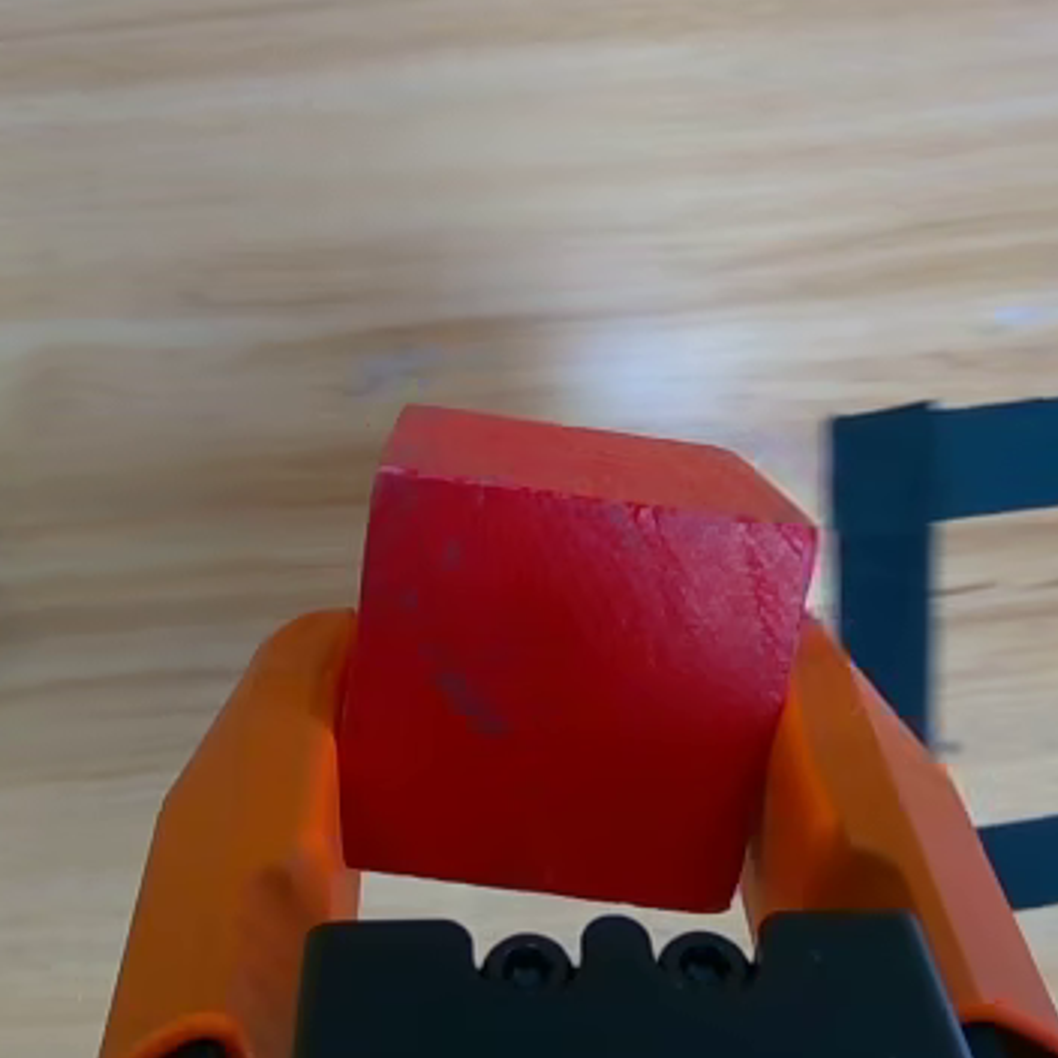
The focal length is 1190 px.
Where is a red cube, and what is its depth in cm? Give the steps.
Location: (581, 599)
Edge pixels: (359, 633), (782, 691)
Size in pixels = √((782 − 359)² + (691 − 633)²) = 427 px
Real size ≈ 3.9 cm
Distance from the camera = focal length × real size ÷ size in pixels = 1190 × 3.9 ÷ 427 = 10.9 cm
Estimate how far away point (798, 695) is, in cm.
11.3
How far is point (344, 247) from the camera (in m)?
0.192
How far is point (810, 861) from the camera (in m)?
0.102
